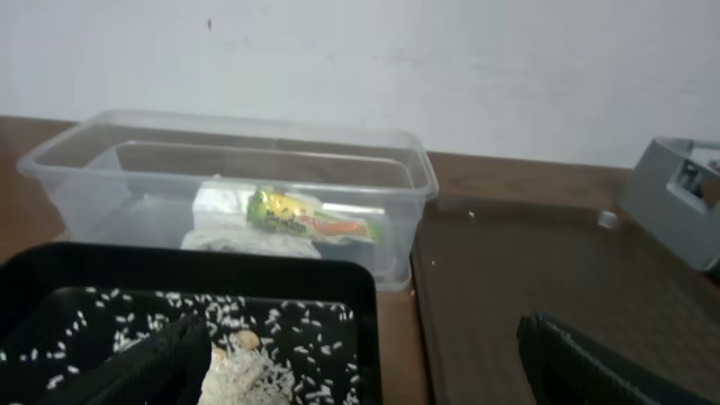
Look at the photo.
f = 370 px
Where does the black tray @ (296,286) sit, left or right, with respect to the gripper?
Left
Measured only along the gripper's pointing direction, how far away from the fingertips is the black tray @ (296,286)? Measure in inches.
Approx. 6.9 in
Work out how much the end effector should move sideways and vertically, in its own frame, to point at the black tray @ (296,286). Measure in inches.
Left 2.2 in, down 5.0 in
